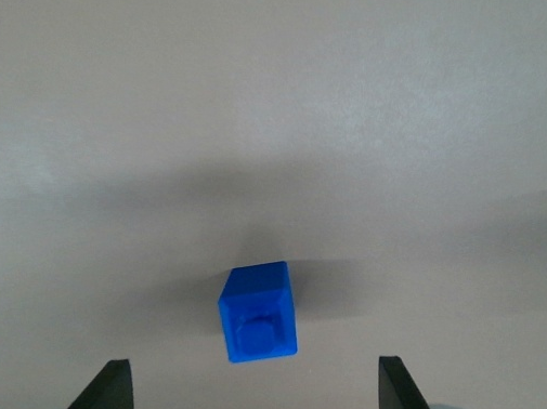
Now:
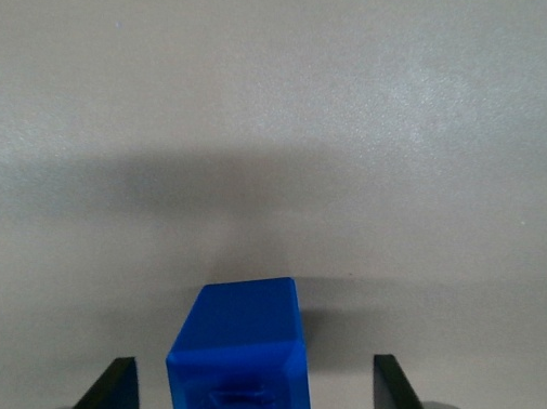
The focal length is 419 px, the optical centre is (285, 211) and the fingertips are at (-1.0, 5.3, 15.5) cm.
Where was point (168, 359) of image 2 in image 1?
[218, 300]
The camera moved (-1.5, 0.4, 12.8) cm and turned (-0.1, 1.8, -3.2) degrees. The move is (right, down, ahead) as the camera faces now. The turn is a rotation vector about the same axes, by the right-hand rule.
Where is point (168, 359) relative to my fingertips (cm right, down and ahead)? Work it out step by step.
Same point in image 1: (218, 300)
Lens distortion: small
With the camera's turn undone = (218, 300) rotated by (0.1, -1.8, 3.2) degrees = (200, 295)
Parallax in y = 295 - 359 = -64 px
Pixels from centre = 295 - 211 = 84 px
Depth = (focal length * move down - pixels from centre * move ahead) / parallax = (419 * 0.4 - 84 * 12.8) / (-64) = (167.6 - 1075.2) / (-64) = -907.6 / (-64) = 14.2 cm
Right of the camera = (x - centre x) * depth / focal length = (168 - 285) * 14.2 / 419 = -4.0 cm
Down from the camera = (y - centre y) * depth / focal length = (359 - 211) * 14.2 / 419 = 5.0 cm
From the fingertips = (right, down, depth) - fingertips = (-4.0, 5.0, 14.2) - (-1.0, 5.3, 15.5) = (-3.0, -0.3, -1.3) cm
Would the fingertips close on that exact spot? maybe
